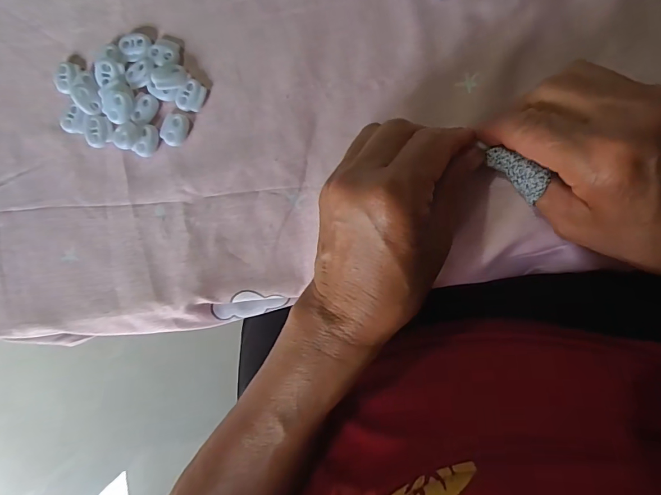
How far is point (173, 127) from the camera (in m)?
0.268
